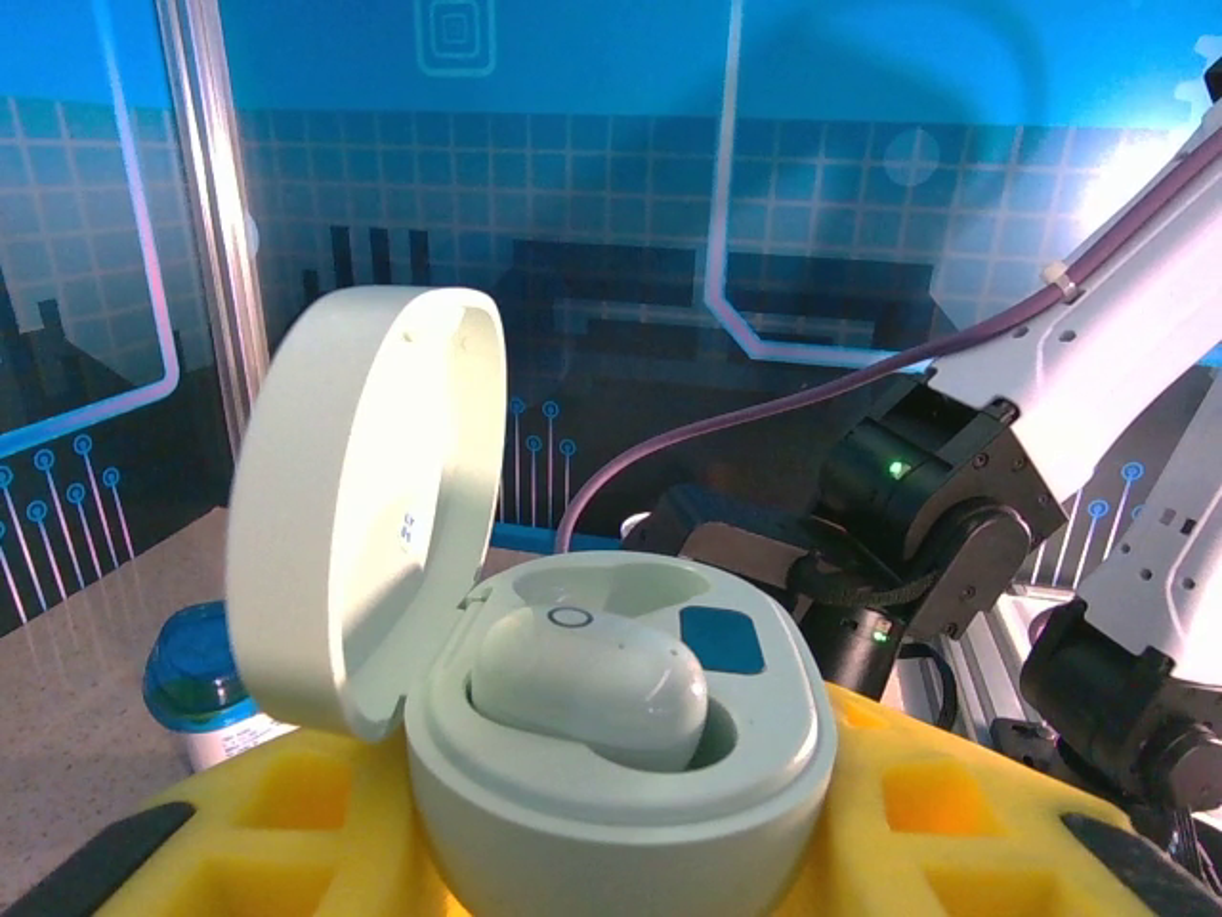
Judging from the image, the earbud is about 1 inch long.
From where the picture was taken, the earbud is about 3 inches away.
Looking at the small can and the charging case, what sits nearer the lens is the charging case.
